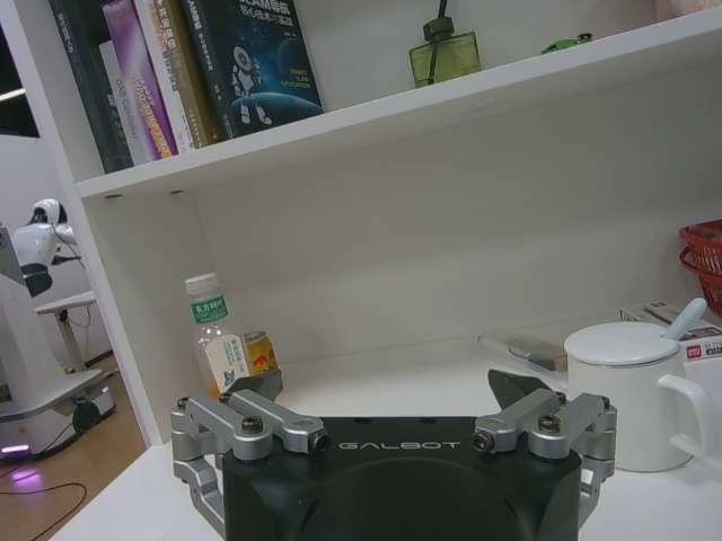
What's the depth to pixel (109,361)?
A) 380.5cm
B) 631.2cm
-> A) 380.5cm
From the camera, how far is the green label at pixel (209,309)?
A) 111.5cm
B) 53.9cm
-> B) 53.9cm
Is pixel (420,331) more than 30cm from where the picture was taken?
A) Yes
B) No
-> A) Yes
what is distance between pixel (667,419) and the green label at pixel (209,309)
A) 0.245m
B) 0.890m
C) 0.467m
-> C) 0.467m
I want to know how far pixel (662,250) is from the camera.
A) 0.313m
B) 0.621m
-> B) 0.621m
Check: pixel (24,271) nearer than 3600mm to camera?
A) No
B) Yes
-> B) Yes
